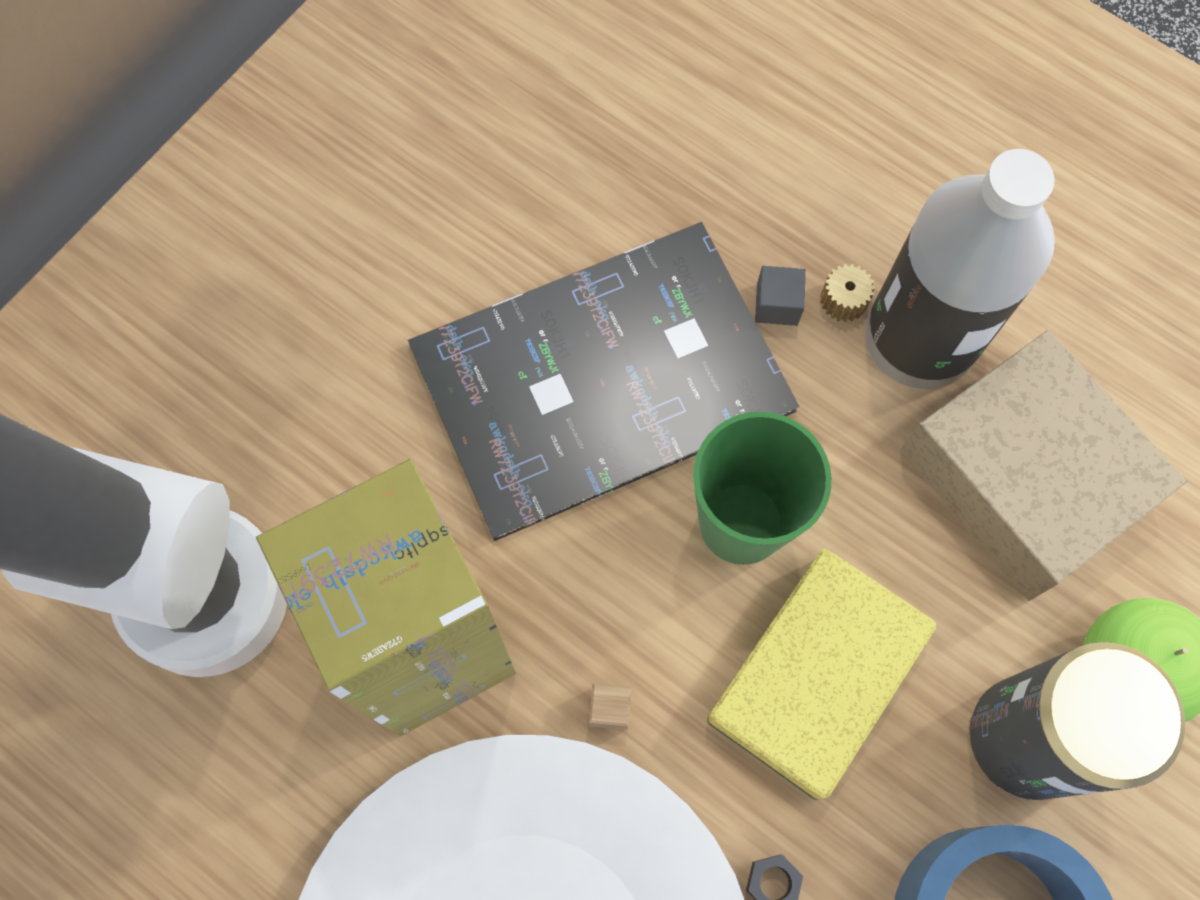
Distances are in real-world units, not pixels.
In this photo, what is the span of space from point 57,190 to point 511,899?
1.691ft

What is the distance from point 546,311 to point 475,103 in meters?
0.16

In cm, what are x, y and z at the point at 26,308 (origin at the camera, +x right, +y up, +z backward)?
(-34.8, 8.6, -76.2)

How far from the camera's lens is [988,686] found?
69.5 cm

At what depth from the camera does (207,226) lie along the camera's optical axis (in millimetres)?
780

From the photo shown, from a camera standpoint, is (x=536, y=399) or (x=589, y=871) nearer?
(x=589, y=871)

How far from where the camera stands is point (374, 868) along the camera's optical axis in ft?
2.14

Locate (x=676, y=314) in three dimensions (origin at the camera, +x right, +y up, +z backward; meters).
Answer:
(0.046, 0.081, -0.753)

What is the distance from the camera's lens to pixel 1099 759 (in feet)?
1.85

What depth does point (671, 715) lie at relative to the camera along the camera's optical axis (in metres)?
0.69

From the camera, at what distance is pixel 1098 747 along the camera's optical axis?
56.5 cm

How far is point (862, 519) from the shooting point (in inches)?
28.50

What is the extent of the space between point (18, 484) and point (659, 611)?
373 millimetres

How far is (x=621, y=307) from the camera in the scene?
2.475ft

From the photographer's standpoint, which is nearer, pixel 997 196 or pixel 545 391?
pixel 997 196

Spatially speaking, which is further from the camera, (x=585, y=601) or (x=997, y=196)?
(x=585, y=601)

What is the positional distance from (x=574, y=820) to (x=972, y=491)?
27.9 cm
